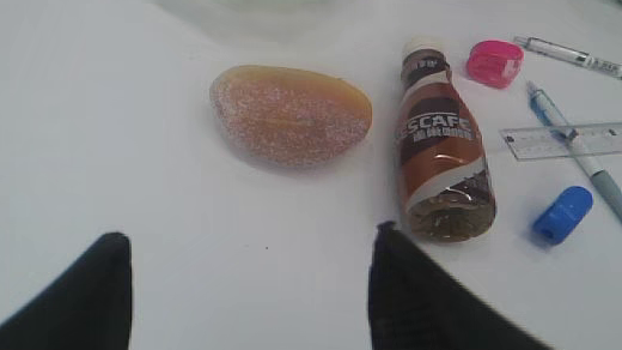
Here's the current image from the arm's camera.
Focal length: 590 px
* **object width the bread:** 6.9 cm
* **the desk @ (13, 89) depth:** 45.7 cm
* **the bread longest dimension:** 11.3 cm
* **3D distance between the desk and the toppled coffee @ (439, 151):** 31.6 cm
